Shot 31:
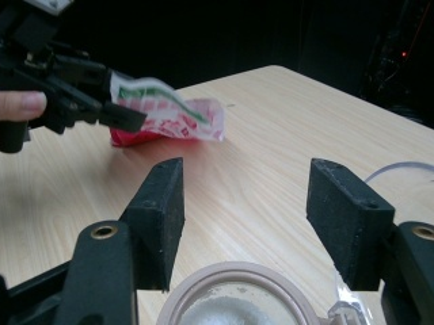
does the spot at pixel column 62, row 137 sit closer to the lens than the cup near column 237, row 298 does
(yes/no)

no

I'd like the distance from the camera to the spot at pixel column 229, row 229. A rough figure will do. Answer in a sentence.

The image puts the spot at pixel column 229, row 229 at a depth of 30cm.

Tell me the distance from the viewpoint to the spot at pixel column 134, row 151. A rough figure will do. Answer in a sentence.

The spot at pixel column 134, row 151 has a depth from the camera of 40cm.

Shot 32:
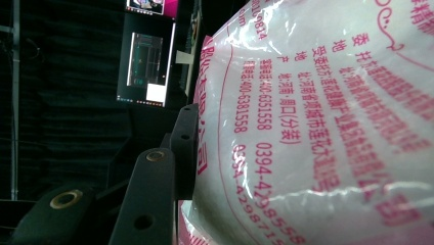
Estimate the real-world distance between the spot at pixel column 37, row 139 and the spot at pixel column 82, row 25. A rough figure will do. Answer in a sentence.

Measured point to point, the spot at pixel column 37, row 139 and the spot at pixel column 82, row 25 are 112cm apart.

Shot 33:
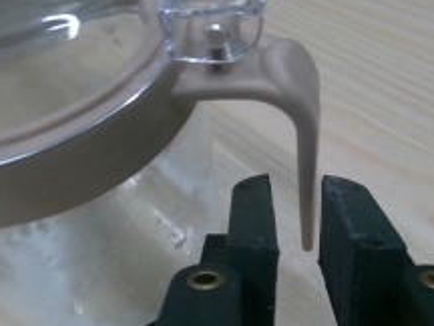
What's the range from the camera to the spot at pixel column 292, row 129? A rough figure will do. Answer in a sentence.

The depth at the spot at pixel column 292, row 129 is 19cm.

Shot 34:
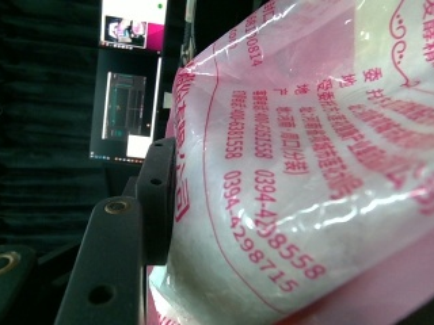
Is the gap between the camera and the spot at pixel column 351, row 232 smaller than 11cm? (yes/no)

yes

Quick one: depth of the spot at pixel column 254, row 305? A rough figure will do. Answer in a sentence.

Relative to the camera, the spot at pixel column 254, row 305 sits at a depth of 7cm.

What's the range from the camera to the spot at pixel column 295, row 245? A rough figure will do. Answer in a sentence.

Measured from the camera, the spot at pixel column 295, row 245 is 7cm away.

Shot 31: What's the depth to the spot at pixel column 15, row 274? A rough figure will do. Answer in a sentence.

The distance between the lens and the spot at pixel column 15, row 274 is 26cm.

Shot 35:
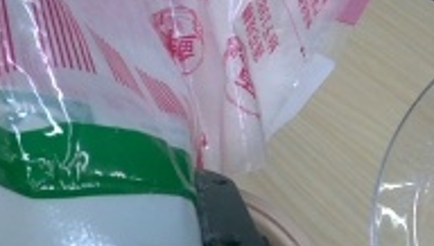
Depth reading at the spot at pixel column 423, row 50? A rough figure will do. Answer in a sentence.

Along the camera's viewing axis, the spot at pixel column 423, row 50 is 48cm out.

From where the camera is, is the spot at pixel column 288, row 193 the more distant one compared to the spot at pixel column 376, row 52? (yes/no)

no

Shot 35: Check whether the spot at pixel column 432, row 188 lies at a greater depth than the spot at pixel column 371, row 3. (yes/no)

no

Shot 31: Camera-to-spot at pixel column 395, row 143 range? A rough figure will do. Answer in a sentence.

Seen from the camera, the spot at pixel column 395, row 143 lies at a depth of 42cm.

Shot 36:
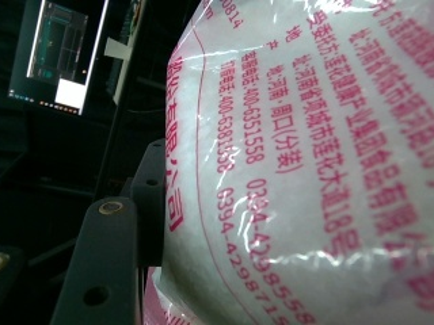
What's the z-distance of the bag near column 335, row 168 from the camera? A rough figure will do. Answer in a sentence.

Seen from the camera, the bag near column 335, row 168 lies at a depth of 6cm.

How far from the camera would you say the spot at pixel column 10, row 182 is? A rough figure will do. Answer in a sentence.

The spot at pixel column 10, row 182 has a depth from the camera of 139cm.

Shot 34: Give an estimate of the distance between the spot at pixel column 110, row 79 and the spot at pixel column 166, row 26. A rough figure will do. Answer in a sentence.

distance from the spot at pixel column 110, row 79 to the spot at pixel column 166, row 26 is roughly 40cm

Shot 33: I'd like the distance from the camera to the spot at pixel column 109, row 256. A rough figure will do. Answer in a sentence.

The spot at pixel column 109, row 256 is at a depth of 15cm.

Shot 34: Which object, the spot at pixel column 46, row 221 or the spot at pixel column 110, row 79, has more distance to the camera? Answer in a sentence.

Between the spot at pixel column 46, row 221 and the spot at pixel column 110, row 79, the one lying at greater depth is the spot at pixel column 46, row 221.

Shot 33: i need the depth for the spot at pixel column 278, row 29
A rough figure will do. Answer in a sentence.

In camera coordinates, the spot at pixel column 278, row 29 has a depth of 24cm.

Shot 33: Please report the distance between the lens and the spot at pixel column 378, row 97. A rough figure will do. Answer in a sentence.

From where the picture was taken, the spot at pixel column 378, row 97 is about 20cm away.

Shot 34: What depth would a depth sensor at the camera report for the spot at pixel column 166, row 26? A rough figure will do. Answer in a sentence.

The camera is separated from the spot at pixel column 166, row 26 by 149cm.

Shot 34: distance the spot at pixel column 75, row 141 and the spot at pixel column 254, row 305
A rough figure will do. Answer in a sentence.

The spot at pixel column 75, row 141 and the spot at pixel column 254, row 305 sit about 212cm from each other.

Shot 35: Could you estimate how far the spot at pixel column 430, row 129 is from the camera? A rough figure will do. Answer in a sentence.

As far as I can tell, the spot at pixel column 430, row 129 is 15cm from the camera.

